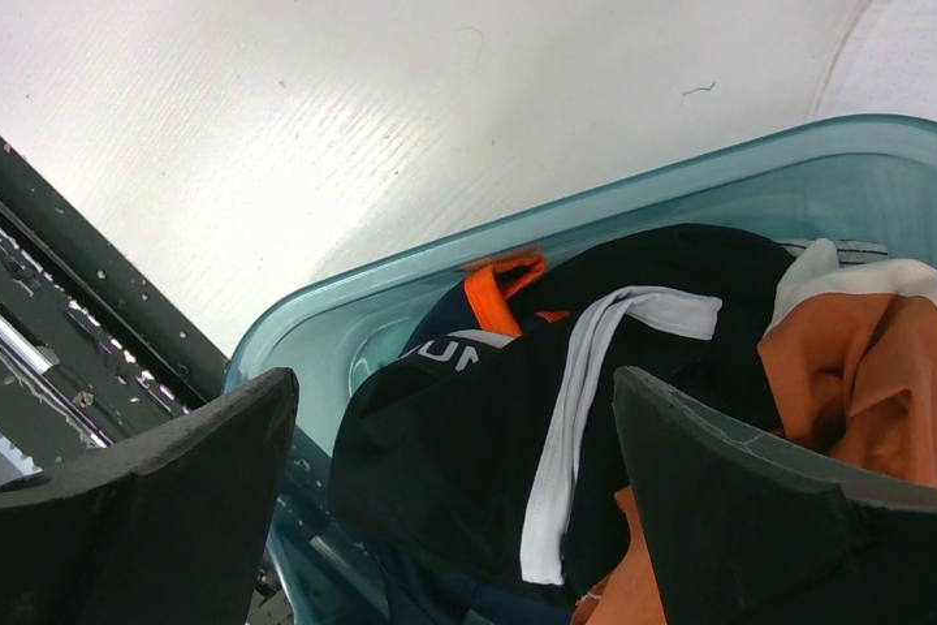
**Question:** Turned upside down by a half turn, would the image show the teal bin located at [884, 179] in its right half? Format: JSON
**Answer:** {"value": "no"}

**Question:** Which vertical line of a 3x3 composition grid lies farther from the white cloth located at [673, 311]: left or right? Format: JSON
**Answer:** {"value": "left"}

